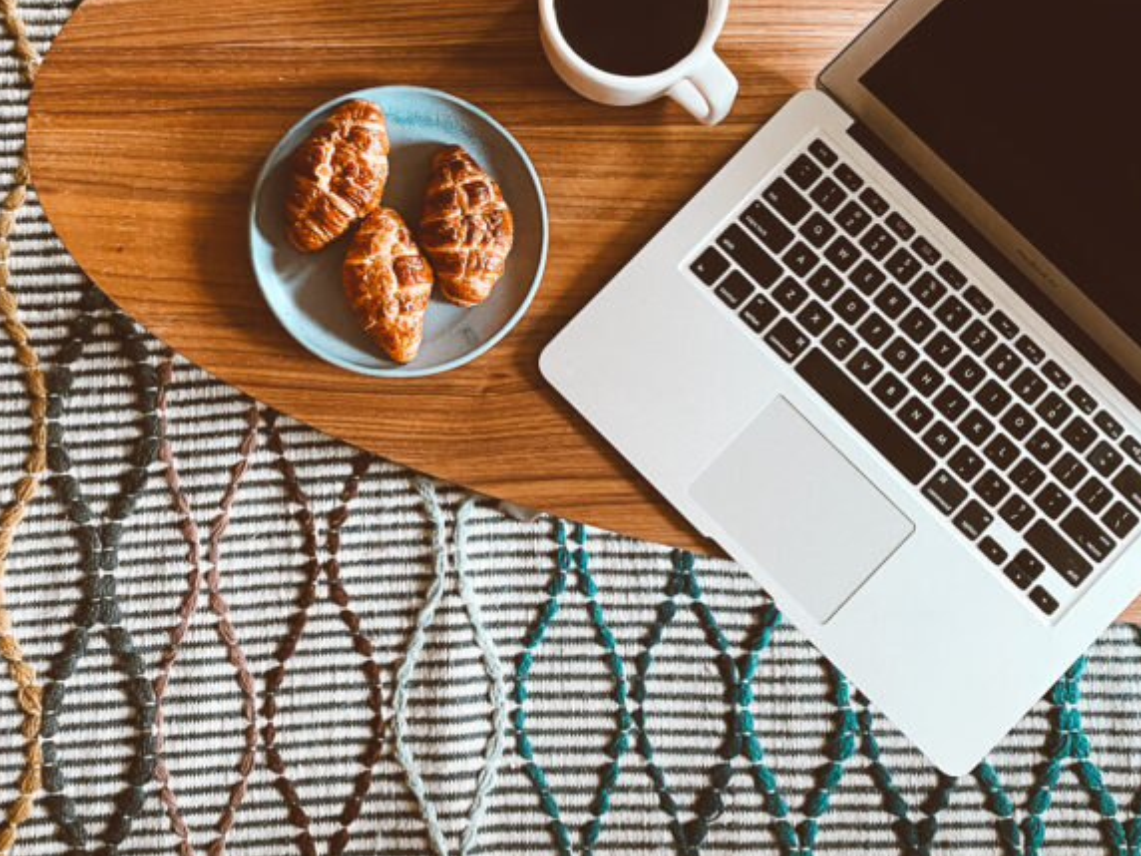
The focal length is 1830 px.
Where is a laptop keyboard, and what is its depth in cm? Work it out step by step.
Position in the image: (934, 376)
Edge pixels: (755, 198), (1116, 551)
Size in pixels = sqrt((1116 - 755)^2 + (551 - 198)^2) = 505 px
True size ≈ 27.3 cm
Depth = focal length * true size / size in pixels = 1830 * 27.3 / 505 = 98.9 cm
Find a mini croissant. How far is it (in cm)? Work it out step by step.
Position in the image: (465, 226)
Edge pixels: (455, 144), (473, 306)
Size in pixels = sqrt((473 - 455)^2 + (306 - 144)^2) = 163 px
True size ≈ 8.6 cm
Depth = focal length * true size / size in pixels = 1830 * 8.6 / 163 = 96.6 cm
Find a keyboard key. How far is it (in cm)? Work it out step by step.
Position in the image: (868, 418)
Edge pixels: (804, 358), (926, 475)
Size in pixels = sqrt((926 - 804)^2 + (475 - 358)^2) = 169 px
True size ≈ 9.2 cm
Depth = focal length * true size / size in pixels = 1830 * 9.2 / 169 = 99.6 cm
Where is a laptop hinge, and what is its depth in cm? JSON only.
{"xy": [1022, 284], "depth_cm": 98.9}
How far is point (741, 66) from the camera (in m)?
1.010
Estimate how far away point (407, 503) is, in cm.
132.2
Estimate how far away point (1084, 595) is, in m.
0.976
